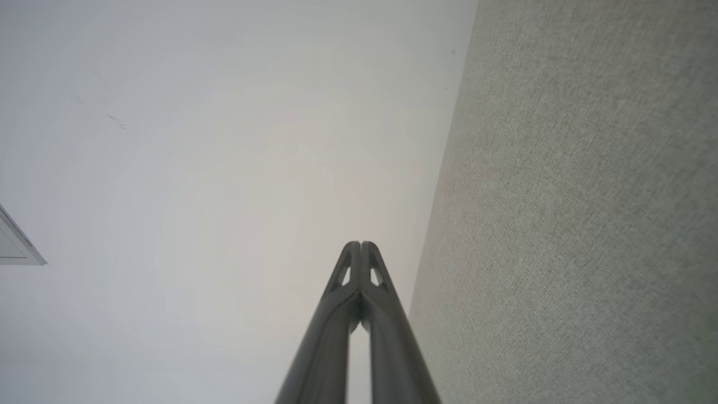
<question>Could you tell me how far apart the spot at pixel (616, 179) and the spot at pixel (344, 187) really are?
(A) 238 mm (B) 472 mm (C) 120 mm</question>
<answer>B</answer>
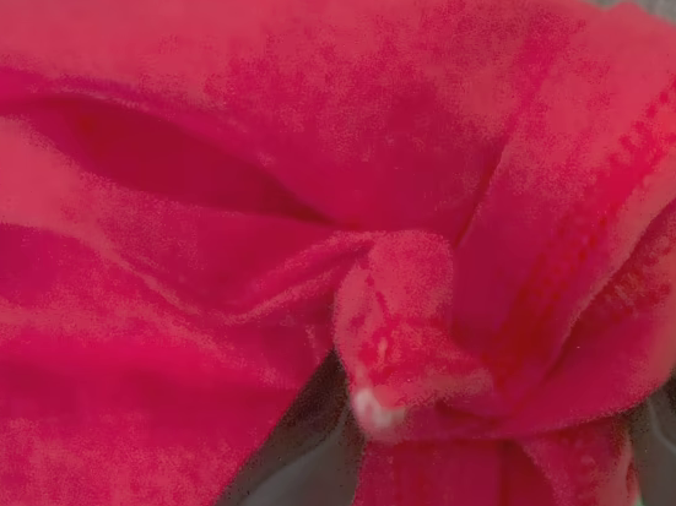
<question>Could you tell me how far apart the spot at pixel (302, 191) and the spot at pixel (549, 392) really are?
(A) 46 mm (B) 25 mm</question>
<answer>A</answer>
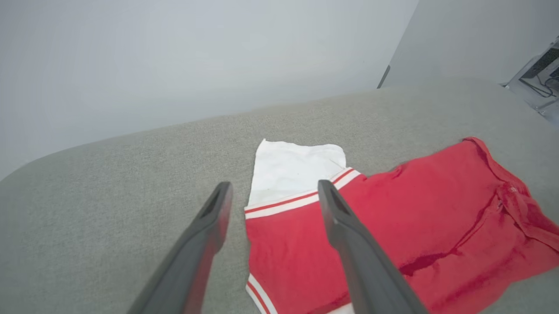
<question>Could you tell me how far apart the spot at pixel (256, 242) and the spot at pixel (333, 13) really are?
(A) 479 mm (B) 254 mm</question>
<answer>A</answer>
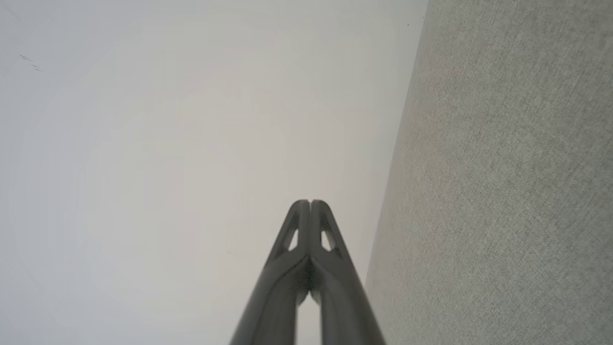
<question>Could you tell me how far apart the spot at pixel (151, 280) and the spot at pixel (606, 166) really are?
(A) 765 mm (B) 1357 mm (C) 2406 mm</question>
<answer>A</answer>
